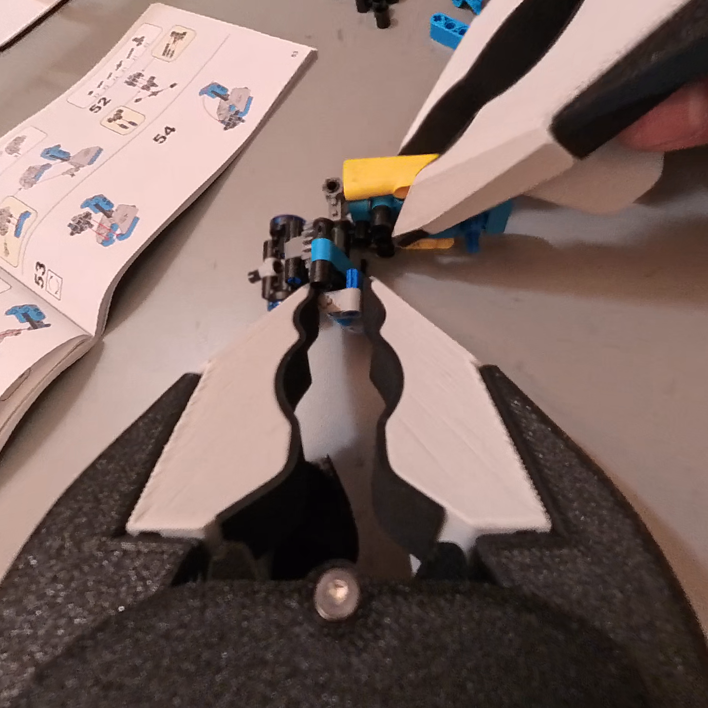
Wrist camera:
Compute the depth difference, the point at 320,60 minus the small brick assembly at 319,255.

7.4 centimetres.

Compute the depth difference, the open instruction booklet at 90,206 minus the yellow panel at 384,174.

5.6 centimetres.

Compute the depth difference, the grey table at 597,367 minus the point at 451,603.

9.4 centimetres.

Compute the depth difference, the point at 356,200 minus the point at 650,631.

8.6 centimetres.

Compute the depth difference, the point at 242,255 minus the point at 492,387.

9.3 centimetres.

